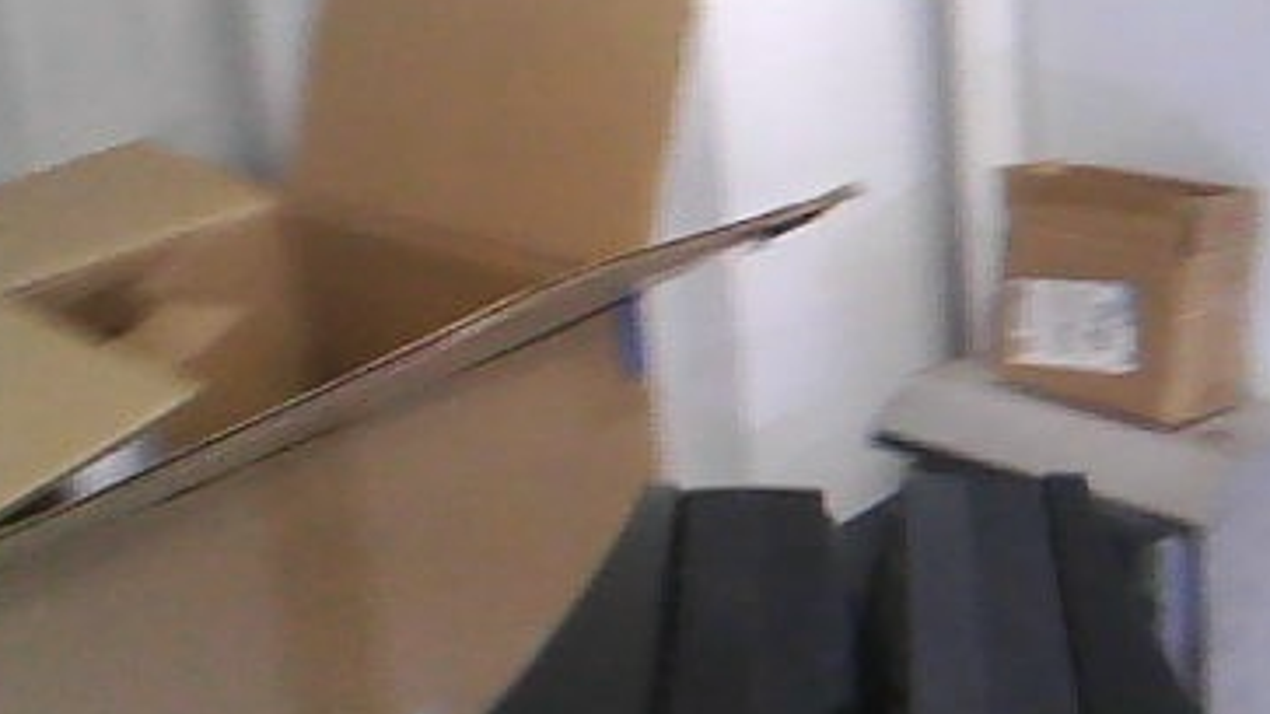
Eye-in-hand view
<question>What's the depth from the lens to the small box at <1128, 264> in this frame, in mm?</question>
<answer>Approximately 1448 millimeters.</answer>
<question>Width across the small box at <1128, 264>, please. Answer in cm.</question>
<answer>Close to 20.7 centimeters.</answer>
